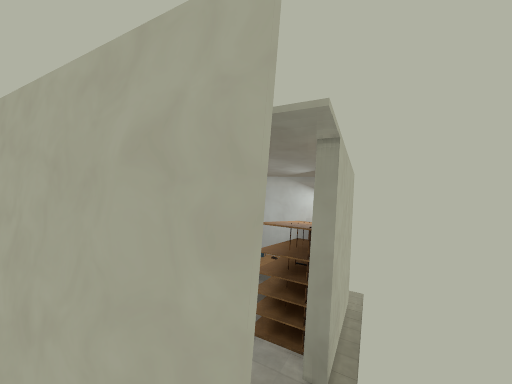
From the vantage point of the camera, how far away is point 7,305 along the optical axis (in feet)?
4.595

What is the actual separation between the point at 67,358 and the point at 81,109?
4.172 feet

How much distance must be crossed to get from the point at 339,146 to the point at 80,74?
210.9 centimetres

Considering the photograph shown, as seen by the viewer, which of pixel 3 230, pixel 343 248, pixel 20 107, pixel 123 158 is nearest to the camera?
pixel 123 158

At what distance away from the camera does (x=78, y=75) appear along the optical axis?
1.282m

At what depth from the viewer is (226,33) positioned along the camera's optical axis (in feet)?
2.501

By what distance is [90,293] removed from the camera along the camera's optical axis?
3.208 feet

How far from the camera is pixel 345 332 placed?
3.018m

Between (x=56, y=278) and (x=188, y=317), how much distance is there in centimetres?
94.5

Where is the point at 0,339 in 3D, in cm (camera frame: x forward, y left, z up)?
(139.3, 166.0, -95.8)

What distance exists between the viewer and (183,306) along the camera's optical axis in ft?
2.356

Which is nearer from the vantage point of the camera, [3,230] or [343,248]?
[3,230]

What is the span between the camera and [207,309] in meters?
0.672

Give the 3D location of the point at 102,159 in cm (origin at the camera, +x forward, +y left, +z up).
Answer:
(105.5, 75.5, 16.0)

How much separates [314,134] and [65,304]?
7.262ft

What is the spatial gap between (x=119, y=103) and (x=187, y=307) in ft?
3.204

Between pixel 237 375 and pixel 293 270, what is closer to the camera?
pixel 237 375

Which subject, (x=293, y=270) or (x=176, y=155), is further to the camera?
(x=293, y=270)

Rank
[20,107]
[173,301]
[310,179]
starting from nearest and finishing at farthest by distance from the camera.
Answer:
1. [173,301]
2. [20,107]
3. [310,179]

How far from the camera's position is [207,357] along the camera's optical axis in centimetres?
65.3

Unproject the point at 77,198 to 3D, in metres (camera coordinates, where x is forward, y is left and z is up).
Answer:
(1.127, 0.938, -0.034)

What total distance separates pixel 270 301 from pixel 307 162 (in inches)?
85.64

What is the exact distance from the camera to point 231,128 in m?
0.706
